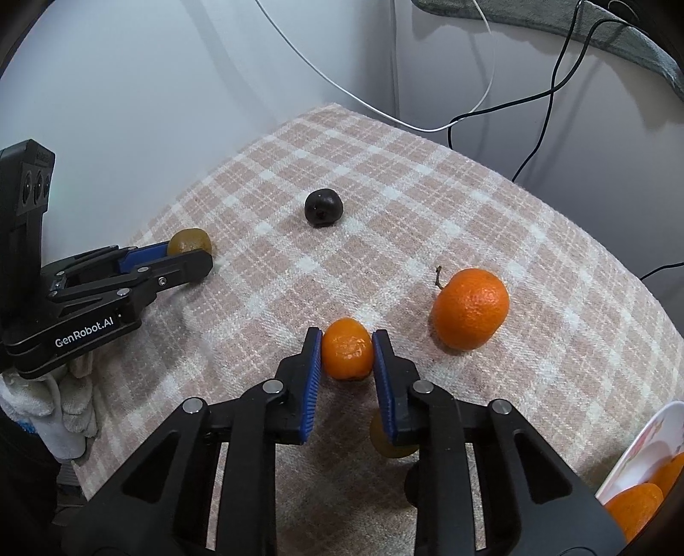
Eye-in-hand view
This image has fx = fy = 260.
| the dark plum or the small orange mandarin in front | The small orange mandarin |
| the dark plum breadth | 0.024 meters |
| line length the small orange mandarin at [347, 353] to the stem at [438, 273] | 0.069 meters |
